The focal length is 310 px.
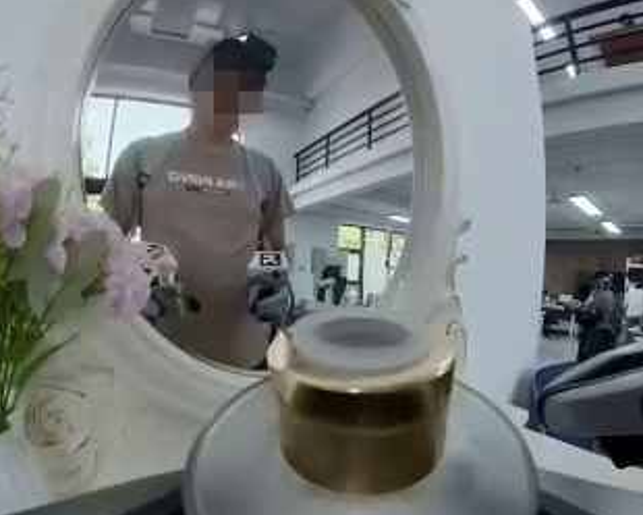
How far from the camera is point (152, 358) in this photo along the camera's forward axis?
0.26m

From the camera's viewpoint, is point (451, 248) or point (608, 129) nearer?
point (451, 248)

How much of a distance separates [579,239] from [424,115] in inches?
220.76

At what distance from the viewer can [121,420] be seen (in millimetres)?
244

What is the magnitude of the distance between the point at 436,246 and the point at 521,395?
67.8 cm

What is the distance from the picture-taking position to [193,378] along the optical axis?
0.905ft

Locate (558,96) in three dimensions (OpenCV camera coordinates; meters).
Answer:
(2.012, -1.516, 2.244)

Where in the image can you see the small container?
(357,507)

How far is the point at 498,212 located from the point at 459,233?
212 mm

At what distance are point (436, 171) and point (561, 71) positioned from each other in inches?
127.75

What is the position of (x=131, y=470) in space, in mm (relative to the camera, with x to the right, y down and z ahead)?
(-196, 201, 244)

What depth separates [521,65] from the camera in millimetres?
800

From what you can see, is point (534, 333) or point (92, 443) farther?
point (534, 333)

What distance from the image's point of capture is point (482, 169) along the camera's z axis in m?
0.57

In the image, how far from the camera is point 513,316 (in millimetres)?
683

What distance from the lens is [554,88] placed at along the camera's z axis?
2.28 meters

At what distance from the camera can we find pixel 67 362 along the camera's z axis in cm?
22.2

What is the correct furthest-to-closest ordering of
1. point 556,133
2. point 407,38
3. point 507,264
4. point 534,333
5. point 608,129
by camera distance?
point 556,133 > point 608,129 > point 534,333 > point 507,264 > point 407,38
